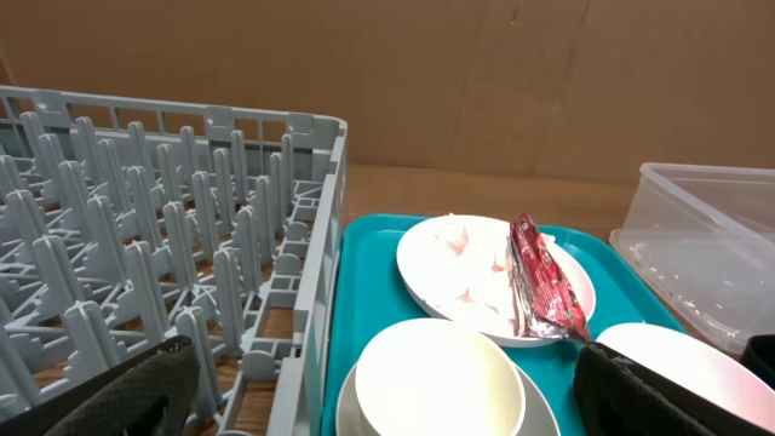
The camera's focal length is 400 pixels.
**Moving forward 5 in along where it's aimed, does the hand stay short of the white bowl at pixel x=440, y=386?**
no

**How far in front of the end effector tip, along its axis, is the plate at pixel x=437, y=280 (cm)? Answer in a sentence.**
The axial distance from the jaws to the plate at pixel x=437, y=280 is 23.7 cm.

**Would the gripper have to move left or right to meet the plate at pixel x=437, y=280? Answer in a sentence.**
Compared with the jaws, the plate at pixel x=437, y=280 is off to the right.

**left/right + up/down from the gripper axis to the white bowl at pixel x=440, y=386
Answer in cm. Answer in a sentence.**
To line the gripper up with the white bowl at pixel x=440, y=386 in its own frame, it should move 2.5 cm to the right and 7.8 cm down.

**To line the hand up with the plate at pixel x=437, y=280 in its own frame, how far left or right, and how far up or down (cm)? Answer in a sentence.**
The alignment correction needed for the plate at pixel x=437, y=280 in the gripper's own frame is 4.6 cm to the right and 14.2 cm down.

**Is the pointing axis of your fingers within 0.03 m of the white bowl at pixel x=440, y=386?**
no

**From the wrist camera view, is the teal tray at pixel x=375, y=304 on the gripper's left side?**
yes

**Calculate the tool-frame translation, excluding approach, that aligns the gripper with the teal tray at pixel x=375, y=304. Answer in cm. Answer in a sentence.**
The in-plane displacement from the gripper axis to the teal tray at pixel x=375, y=304 amounts to 1.1 cm to the left and 14.7 cm down.

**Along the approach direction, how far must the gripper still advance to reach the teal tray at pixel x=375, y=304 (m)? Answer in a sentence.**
Ignoring sideways offset, the teal tray at pixel x=375, y=304 is ahead of the fingertips along the gripper's pointing direction by 0.207 m.

